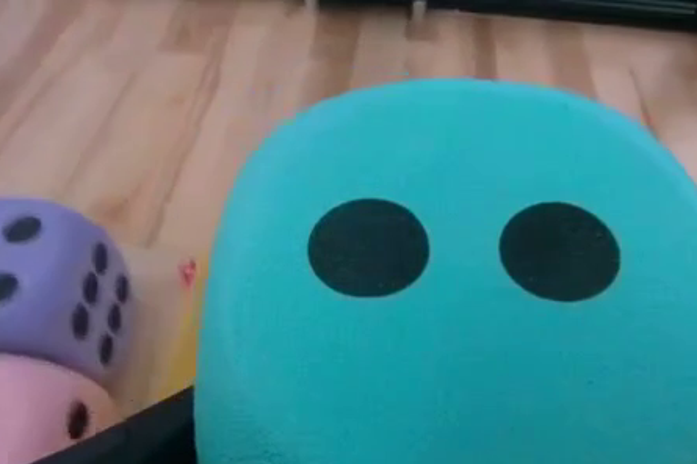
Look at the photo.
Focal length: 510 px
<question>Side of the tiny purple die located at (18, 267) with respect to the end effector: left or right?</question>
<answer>Left.</answer>
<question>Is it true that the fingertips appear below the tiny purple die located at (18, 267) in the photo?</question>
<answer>Yes.</answer>
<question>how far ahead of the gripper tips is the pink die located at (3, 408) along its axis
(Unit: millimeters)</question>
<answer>About 71 millimeters.</answer>
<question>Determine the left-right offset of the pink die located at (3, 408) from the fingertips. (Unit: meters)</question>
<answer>0.17 meters left.</answer>
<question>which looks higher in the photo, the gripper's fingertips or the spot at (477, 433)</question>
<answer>The gripper's fingertips.</answer>
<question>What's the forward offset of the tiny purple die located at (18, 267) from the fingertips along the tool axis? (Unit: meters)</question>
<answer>About 0.12 meters.</answer>
